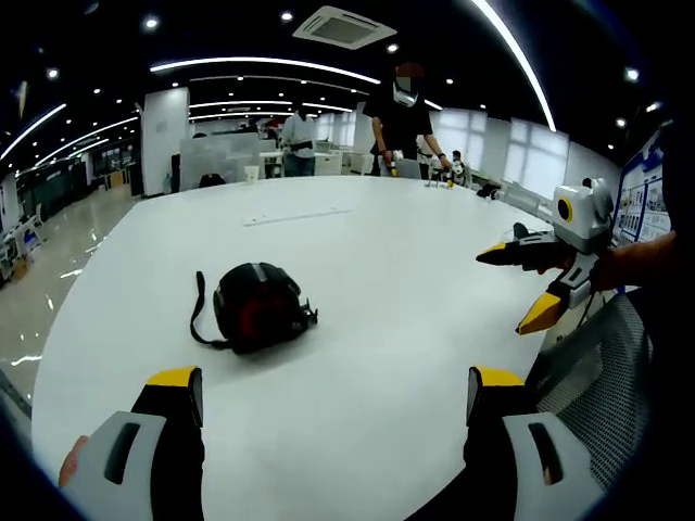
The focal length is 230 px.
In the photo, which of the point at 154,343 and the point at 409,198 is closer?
the point at 154,343

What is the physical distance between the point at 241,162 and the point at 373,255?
3.147ft

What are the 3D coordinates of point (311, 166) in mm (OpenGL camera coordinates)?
(-421, 1333, -2898)

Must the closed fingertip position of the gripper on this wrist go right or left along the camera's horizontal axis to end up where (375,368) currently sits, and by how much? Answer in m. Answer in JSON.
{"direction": "right", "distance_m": 0.030}

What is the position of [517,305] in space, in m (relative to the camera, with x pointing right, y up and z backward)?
(0.311, -0.072, -0.317)

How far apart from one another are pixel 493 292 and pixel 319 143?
18.927 feet

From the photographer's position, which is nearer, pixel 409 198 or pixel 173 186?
pixel 409 198

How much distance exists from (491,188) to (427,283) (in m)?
1.497

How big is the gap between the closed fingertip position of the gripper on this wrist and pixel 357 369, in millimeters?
110

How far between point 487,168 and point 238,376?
6.071 meters

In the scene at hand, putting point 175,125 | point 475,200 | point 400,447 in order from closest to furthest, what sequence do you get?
point 400,447 → point 475,200 → point 175,125

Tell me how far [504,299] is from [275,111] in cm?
688.5

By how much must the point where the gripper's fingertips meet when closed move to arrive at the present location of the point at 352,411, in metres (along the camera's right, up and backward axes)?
(0.005, -0.071, -0.057)

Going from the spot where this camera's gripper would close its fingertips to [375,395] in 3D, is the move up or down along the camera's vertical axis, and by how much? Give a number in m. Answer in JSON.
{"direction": "down", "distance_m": 0.064}

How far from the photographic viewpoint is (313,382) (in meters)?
0.197

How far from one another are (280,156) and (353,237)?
3050 millimetres

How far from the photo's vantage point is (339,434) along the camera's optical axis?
0.502 ft

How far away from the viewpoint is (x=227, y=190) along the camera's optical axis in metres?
0.843

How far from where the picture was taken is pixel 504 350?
0.233 metres

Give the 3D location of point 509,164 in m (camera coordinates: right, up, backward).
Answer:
(3.845, 2.307, -3.853)

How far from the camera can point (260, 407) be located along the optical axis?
16.6 centimetres

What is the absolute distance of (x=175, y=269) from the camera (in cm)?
32.7

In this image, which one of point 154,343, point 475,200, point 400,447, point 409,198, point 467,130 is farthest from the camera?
point 467,130

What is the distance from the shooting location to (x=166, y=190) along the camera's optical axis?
3480 millimetres

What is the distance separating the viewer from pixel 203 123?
4568 mm

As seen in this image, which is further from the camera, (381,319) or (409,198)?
(409,198)

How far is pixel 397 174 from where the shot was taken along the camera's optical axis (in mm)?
1508
